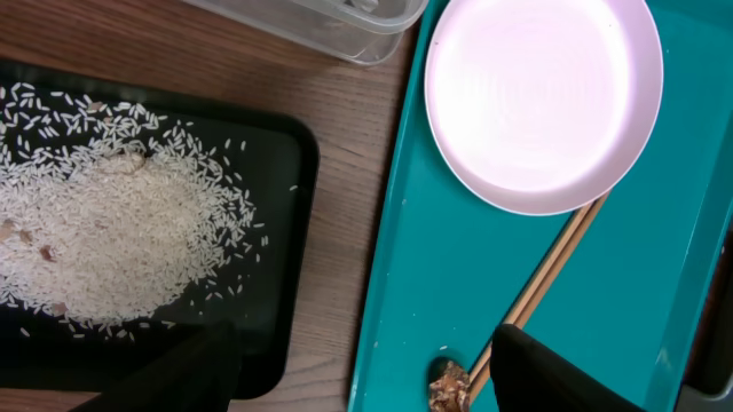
The camera's distance to the point at (593, 210) is greater than its distance to the point at (30, 149) by eight centimetres.
The point at (202, 70) has a depth from the camera of twenty-four centimetres.
The point at (282, 139) sits twenty-six centimetres from the camera.
The estimated distance from the point at (282, 139) to the point at (48, 68) is fourteen centimetres.
From the lens, the point at (514, 306) is about thirty-one centimetres away.
In camera coordinates, the point at (462, 63) has a depth of twenty-seven centimetres.
The depth of the point at (48, 68) is twenty-two centimetres.
